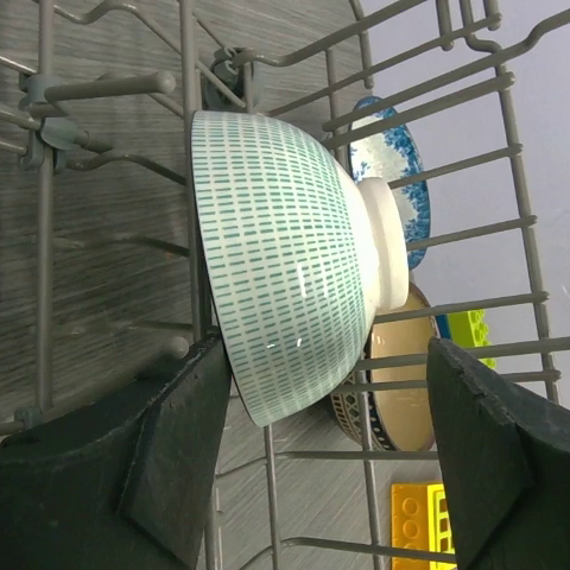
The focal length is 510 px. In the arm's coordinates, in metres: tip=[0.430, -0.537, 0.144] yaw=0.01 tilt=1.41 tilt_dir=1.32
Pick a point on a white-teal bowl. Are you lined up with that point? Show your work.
White-teal bowl: at (299, 228)
Going straight down, the gripper lands at: (325, 350)
Gap right in the picture ≈ -0.022 m
Gap up in the picture ≈ 0.028 m
Picture right, in the arm's axes = (cos(yaw), sin(yaw)) = (cos(0.01), sin(0.01)) = (1.000, 0.010)
Picture up, in the arm's axes = (-sin(yaw), cos(yaw)) = (-0.010, 1.000)
Move = gap right * picture right + gap up * picture up = -0.022 * (1.000, 0.010) + 0.028 * (-0.010, 1.000) = (-0.022, 0.028) m
New position = tip + move = (0.430, -0.537) + (-0.022, 0.028) = (0.408, -0.509) m
Distance to move = sqrt((-0.022)^2 + 0.028^2) = 0.036 m
Lined up (within 0.02 m)? 0.036 >= 0.02, so no
